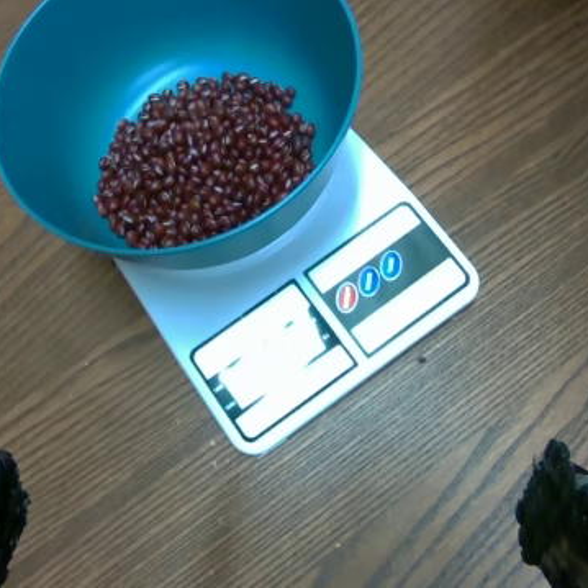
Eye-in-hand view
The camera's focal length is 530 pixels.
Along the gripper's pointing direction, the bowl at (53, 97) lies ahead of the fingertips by 21.3cm.
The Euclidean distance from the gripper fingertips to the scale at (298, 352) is 17.5cm.
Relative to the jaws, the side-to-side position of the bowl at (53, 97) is 11.6cm to the left.
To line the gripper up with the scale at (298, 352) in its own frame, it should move 0.8cm to the right and 7.3cm down.
